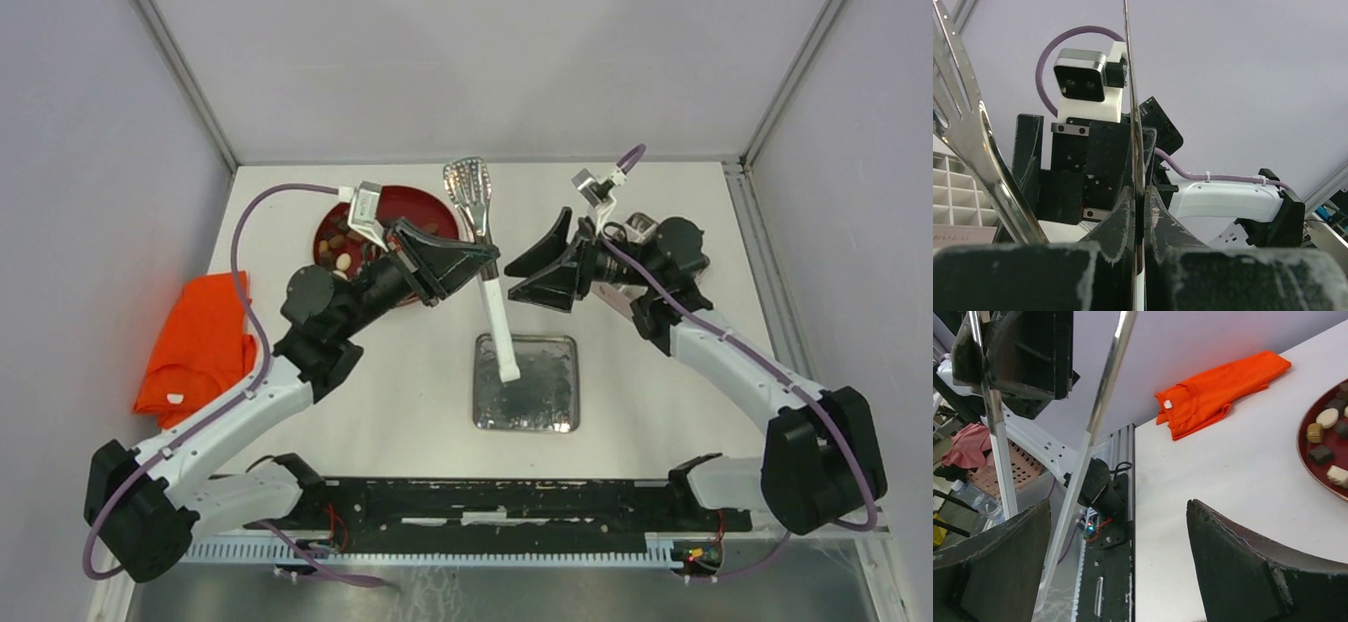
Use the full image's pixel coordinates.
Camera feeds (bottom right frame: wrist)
Along the tool axis, the chocolate at (1344, 429) sits beyond the tool tip by 24 cm.
Taken left-right from the claw, the chocolate at (1344, 429) is located 34 cm right.
